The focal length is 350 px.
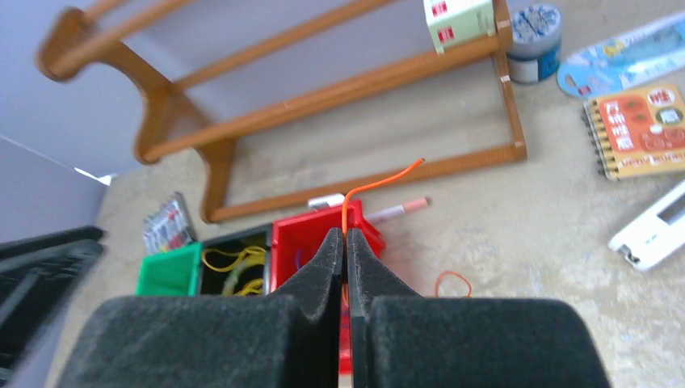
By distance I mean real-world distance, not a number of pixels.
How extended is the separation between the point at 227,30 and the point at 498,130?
1.332 feet

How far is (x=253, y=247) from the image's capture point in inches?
19.23

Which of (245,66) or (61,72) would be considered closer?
(61,72)

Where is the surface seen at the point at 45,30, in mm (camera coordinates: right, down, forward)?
(-448, -250, 513)

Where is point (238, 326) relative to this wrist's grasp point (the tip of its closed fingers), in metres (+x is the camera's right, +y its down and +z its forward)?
(-0.009, -0.003, -0.117)

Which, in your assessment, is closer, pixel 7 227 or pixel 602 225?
pixel 602 225

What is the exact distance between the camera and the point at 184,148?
46.7cm

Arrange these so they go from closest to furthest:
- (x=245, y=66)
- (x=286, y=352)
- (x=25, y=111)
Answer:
(x=286, y=352) < (x=245, y=66) < (x=25, y=111)

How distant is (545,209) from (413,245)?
0.500 feet

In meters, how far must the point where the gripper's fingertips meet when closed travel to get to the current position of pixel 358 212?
0.244

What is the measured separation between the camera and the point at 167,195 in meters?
0.707

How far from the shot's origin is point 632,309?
31.4cm

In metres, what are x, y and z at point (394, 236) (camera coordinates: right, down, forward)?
(0.058, 0.047, 0.449)

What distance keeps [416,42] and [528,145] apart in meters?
0.205

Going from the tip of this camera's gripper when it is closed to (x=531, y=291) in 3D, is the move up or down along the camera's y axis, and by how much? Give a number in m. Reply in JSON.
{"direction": "down", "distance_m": 0.079}

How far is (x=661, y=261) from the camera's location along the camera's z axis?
0.319 metres

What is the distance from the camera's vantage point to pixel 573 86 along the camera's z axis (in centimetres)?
42.3

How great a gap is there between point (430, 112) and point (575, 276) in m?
0.278

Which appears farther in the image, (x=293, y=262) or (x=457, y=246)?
(x=293, y=262)

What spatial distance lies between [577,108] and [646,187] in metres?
0.119

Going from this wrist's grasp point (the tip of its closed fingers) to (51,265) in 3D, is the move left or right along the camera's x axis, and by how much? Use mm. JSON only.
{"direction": "left", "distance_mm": 175}

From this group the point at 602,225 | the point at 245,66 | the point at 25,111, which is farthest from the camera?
the point at 25,111

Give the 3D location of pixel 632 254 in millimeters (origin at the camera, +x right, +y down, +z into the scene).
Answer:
(255, 49, 311)

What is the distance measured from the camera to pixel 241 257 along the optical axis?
497 mm

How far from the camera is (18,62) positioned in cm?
56.0

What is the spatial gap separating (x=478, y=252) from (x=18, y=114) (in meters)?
0.848

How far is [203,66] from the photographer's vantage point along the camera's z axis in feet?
1.811
